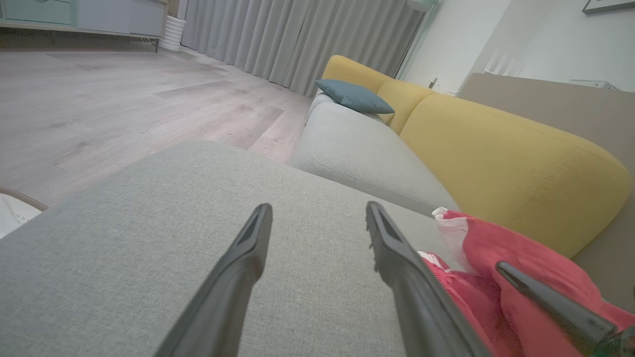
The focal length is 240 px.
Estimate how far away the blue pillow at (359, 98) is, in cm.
184.7
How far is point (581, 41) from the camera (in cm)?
121.0
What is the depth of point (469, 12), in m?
1.979
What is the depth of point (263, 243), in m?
0.089
